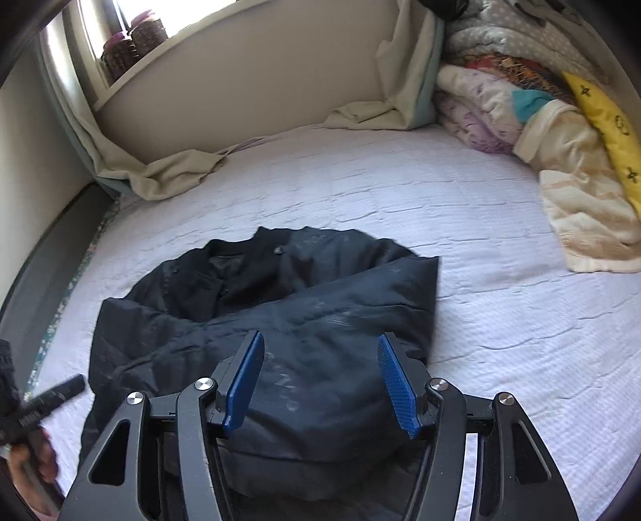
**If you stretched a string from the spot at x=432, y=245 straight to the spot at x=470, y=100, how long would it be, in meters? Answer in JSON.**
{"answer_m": 0.38}

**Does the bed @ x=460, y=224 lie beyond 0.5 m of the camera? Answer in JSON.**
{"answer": false}

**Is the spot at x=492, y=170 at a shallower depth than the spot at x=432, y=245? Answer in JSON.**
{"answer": false}

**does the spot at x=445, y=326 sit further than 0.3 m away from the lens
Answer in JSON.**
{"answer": false}

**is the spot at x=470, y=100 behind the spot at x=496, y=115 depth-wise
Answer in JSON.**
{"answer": true}

